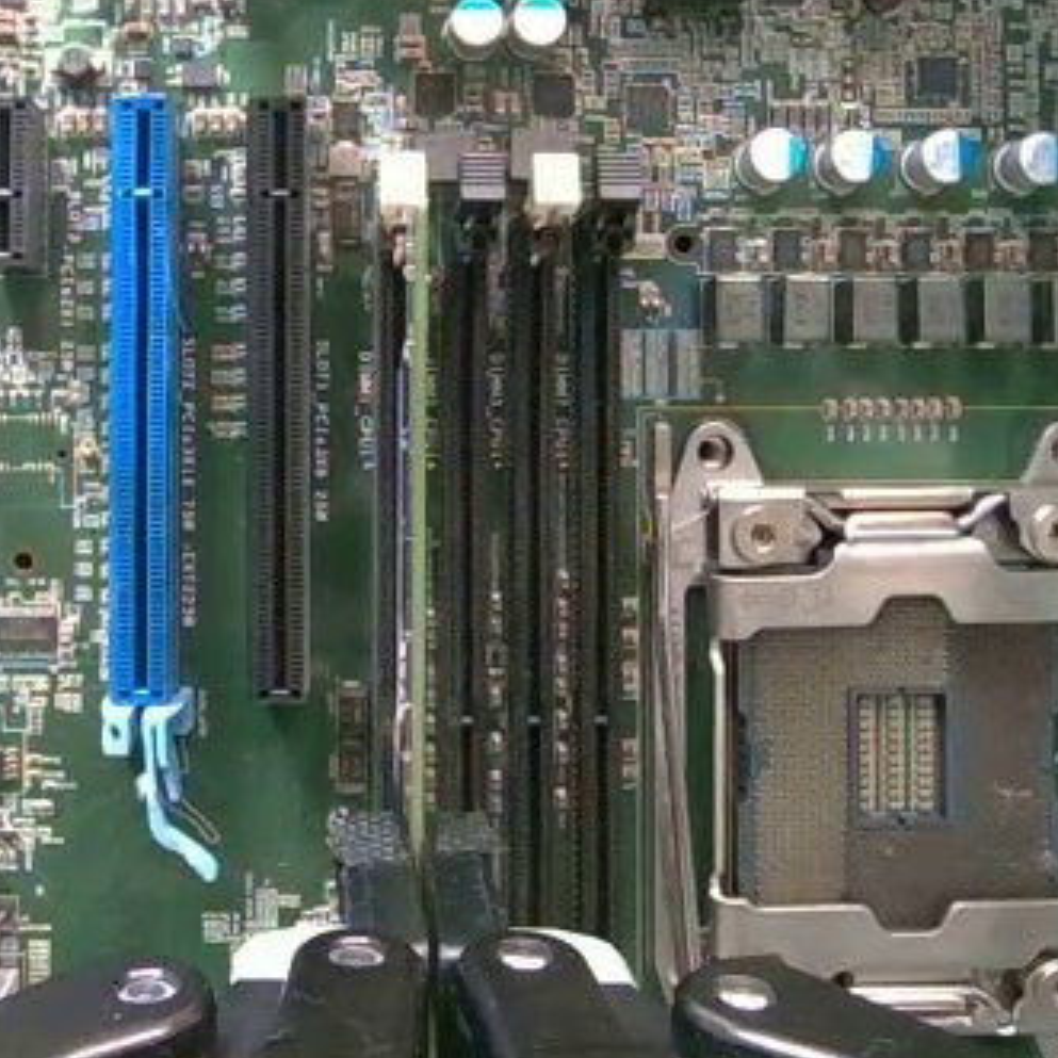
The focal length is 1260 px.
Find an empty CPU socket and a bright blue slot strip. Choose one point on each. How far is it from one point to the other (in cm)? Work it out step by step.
Empty CPU socket: pixel (902, 720), depth ~ 19.5 cm
Bright blue slot strip: pixel (148, 404), depth ~ 19.0 cm
Offset in the image plane ~ 12.6 cm
Depth offset = 19.5 - 19.0 = 0.5 cm
Distance = sqrt(offset in the image plane**2 + depth offset**2) = sqrt(12.6**2 + 0.5**2) = 12.6 cm
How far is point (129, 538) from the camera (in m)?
0.189
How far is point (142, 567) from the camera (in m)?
0.190
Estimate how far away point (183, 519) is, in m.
0.197
